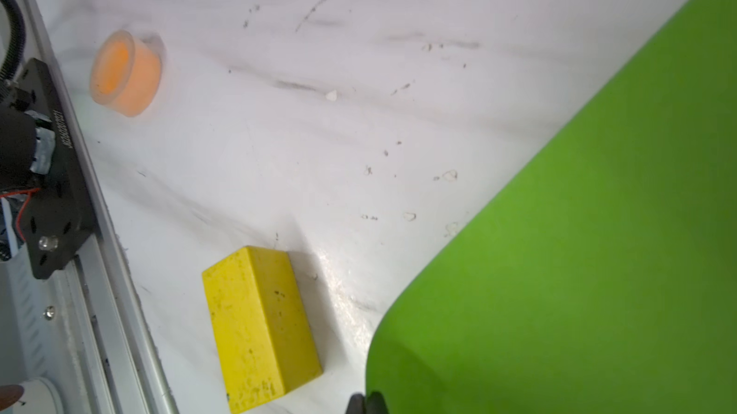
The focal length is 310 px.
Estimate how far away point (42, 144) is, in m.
0.24
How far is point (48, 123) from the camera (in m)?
0.26
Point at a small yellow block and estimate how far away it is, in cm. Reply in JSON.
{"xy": [258, 318], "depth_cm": 12.7}
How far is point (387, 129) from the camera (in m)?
0.15
